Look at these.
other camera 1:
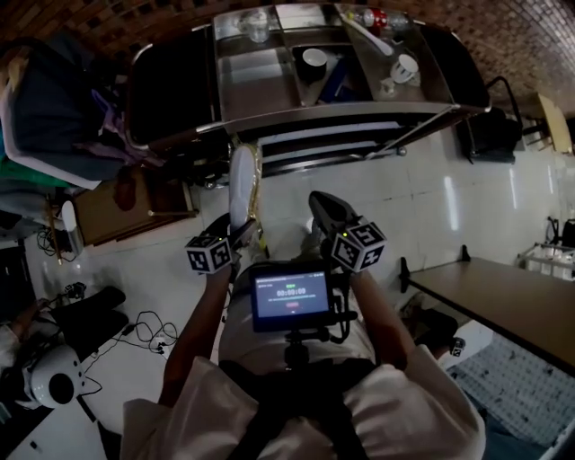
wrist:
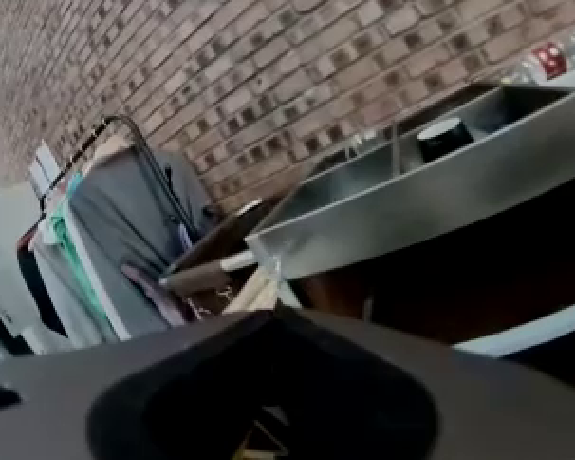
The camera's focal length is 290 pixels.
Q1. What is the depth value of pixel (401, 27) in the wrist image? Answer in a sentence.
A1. I'd say 0.579 metres.

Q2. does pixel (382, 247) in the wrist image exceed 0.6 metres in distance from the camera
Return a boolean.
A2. False

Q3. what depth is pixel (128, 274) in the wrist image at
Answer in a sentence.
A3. It's roughly 0.759 metres from the lens.

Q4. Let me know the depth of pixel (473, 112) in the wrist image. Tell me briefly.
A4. 0.411 metres from the camera.

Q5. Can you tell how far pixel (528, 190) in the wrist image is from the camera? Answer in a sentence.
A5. The camera is 0.240 metres from pixel (528, 190) in the wrist image.

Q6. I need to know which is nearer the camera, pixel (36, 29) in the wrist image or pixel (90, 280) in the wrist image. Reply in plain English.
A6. Pixel (90, 280) in the wrist image, by the look of it.

